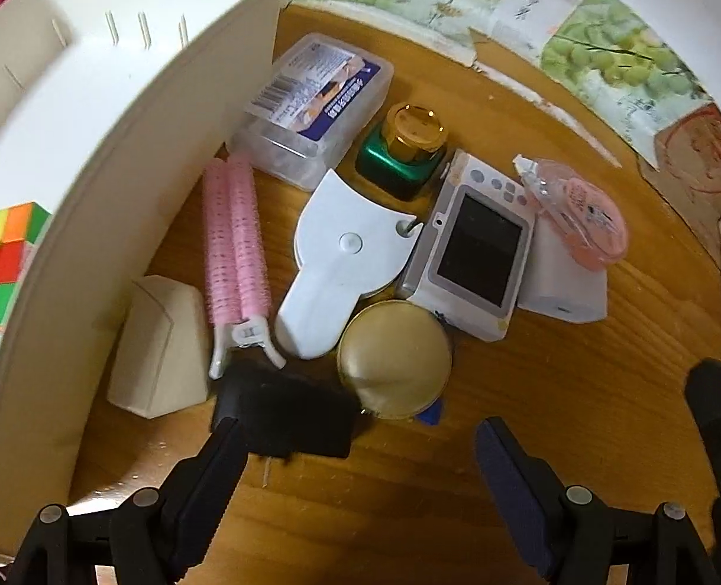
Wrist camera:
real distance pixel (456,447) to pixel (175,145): 0.197 meters
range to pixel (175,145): 0.131 meters
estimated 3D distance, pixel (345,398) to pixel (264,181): 0.119 meters
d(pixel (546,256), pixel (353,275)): 0.103 meters
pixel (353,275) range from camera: 0.160 meters
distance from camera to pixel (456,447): 0.172 meters
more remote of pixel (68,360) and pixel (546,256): pixel (546,256)
